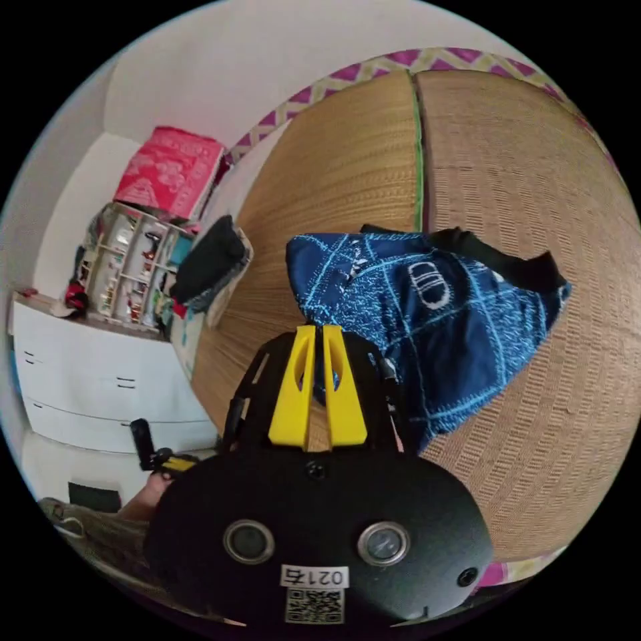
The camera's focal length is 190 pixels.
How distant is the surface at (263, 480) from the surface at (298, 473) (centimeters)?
1.0

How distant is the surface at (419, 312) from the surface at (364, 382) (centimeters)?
15.0

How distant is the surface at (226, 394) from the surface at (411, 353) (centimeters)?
51.1

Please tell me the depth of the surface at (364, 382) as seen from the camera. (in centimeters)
7.9

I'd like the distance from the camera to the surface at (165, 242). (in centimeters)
130.4

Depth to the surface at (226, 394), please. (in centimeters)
48.8

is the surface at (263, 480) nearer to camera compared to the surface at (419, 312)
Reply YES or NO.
YES

